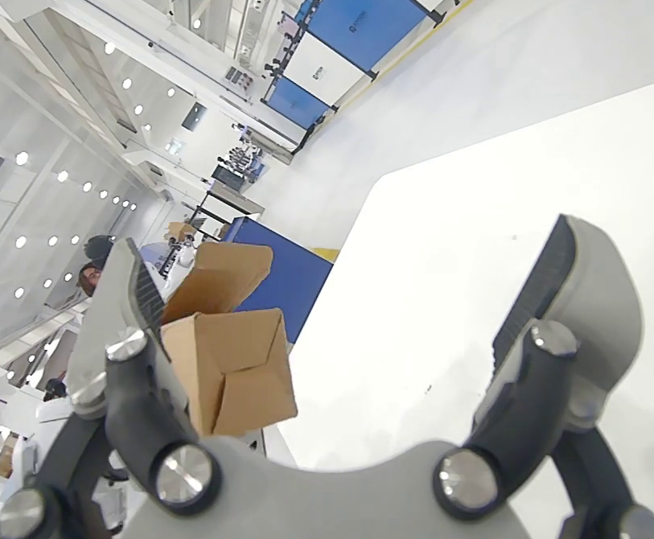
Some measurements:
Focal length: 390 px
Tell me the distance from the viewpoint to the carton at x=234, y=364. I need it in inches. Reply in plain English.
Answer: In camera coordinates, the carton at x=234, y=364 has a depth of 11.2 inches.
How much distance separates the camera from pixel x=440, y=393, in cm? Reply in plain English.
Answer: From where the picture was taken, pixel x=440, y=393 is about 46.2 centimeters away.
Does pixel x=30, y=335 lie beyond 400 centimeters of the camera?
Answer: Yep
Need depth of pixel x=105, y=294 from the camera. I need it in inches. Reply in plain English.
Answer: From the viewpoint of this photo, pixel x=105, y=294 is 3.7 inches away.
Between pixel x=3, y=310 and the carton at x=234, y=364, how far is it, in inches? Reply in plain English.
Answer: The carton at x=234, y=364 and pixel x=3, y=310 sit about 298.6 inches from each other.
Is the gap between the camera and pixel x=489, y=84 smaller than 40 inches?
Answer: Nope
